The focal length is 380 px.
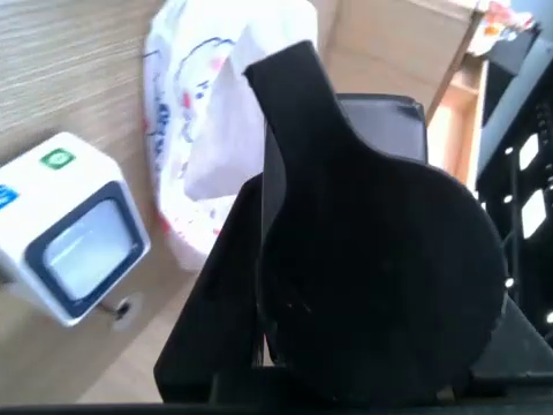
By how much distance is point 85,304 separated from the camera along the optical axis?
0.30 metres

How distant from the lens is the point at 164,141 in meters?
0.36

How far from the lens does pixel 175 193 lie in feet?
1.23

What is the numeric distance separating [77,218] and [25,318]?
0.521 ft

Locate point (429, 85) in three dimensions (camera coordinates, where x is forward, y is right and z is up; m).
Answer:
(0.728, 0.303, 0.241)

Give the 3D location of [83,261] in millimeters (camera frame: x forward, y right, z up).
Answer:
(277, -139, -39)

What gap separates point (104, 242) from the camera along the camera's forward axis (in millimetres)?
289

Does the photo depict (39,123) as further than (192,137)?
No

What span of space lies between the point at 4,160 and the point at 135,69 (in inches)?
4.91

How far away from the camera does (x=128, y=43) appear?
0.990ft

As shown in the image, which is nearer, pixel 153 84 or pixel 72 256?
pixel 72 256

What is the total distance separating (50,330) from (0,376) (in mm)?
51

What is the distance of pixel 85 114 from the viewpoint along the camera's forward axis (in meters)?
0.30

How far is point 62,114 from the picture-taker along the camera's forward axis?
0.28m

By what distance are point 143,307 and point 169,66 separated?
36.1 cm

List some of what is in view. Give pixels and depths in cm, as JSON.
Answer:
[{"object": "scanner", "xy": [54, 235], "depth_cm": 24.6}]

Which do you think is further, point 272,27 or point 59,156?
point 272,27

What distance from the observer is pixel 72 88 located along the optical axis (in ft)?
0.91
